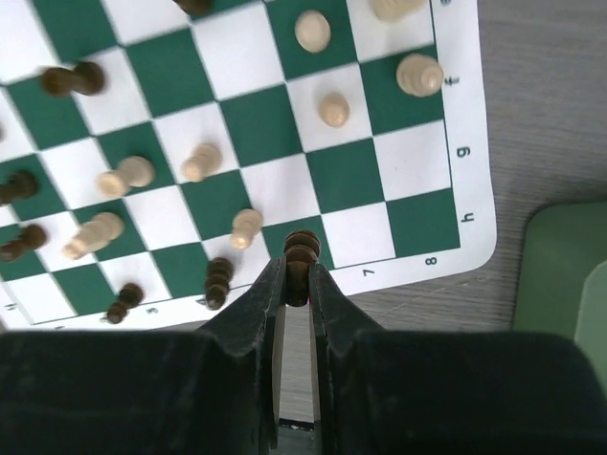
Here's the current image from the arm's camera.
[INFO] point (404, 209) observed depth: 21.1 centimetres
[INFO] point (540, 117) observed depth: 18.6 centimetres
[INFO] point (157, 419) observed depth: 3.0 centimetres
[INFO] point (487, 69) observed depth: 17.9 centimetres
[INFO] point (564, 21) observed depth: 16.9 centimetres
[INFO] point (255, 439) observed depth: 7.2 centimetres
